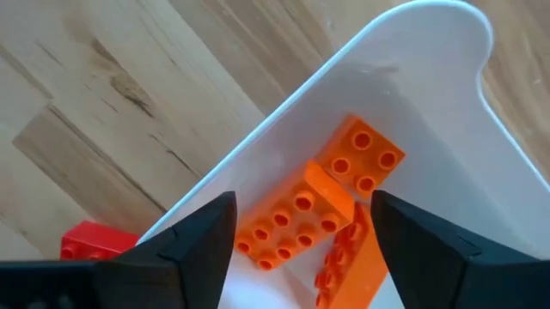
Input: Depth estimate for the point at column 440, row 226, please. Round it. Answer in a sentence.
Output: I'd say 7 centimeters.
Input: Range to the point at column 221, row 107? Round it. Tell me briefly.
Output: 16 centimeters or so.
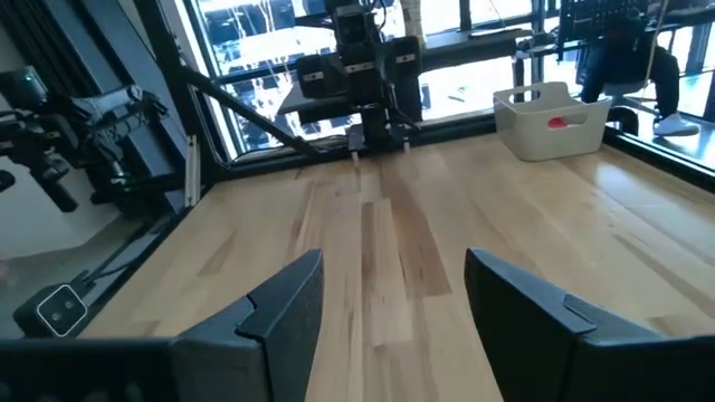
Input: Depth estimate for the point at column 552, row 208, please. Round it. Answer in a sentence.
Output: I'd say 44 centimeters.
Input: Range to the point at column 485, row 375? Round it. Tell me briefly.
Output: 26 centimeters or so.
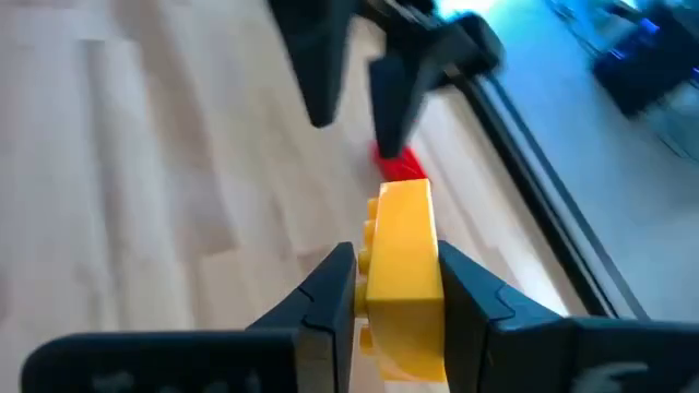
Input: Depth estimate for the point at column 297, row 139, please. Round it. Answer in a sentence.
Output: I'd say 35 centimeters.
Input: Range to the point at column 650, row 129? Round it. Tell me briefly.
Output: 252 centimeters or so.
